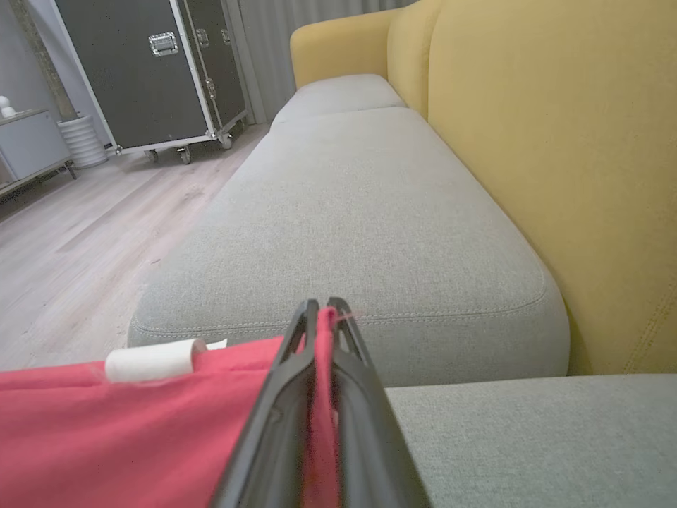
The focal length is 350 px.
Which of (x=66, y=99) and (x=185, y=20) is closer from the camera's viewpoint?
(x=185, y=20)

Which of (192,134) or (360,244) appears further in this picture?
(192,134)

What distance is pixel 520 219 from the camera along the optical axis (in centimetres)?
54.8

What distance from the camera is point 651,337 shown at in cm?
34.6

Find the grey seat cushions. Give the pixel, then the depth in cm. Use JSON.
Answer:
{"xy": [360, 212], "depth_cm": 54.2}

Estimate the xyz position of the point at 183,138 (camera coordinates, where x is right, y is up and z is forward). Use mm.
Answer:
(-1015, 751, 2264)

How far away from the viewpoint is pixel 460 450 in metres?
0.215

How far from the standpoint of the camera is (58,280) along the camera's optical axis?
1216 millimetres

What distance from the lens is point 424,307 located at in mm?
384

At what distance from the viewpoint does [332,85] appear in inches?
76.75

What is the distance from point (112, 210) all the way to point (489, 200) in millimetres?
1881

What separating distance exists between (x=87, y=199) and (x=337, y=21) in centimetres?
186.2

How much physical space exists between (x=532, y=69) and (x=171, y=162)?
8.121 ft

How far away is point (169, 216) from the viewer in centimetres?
160.9

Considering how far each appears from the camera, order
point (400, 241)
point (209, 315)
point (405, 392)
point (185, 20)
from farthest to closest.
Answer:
point (185, 20) > point (400, 241) > point (209, 315) > point (405, 392)

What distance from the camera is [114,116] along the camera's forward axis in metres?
2.190

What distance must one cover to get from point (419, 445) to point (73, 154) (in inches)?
129.85

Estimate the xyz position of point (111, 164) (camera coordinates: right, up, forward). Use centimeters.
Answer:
(-180.2, 71.7, 269.8)
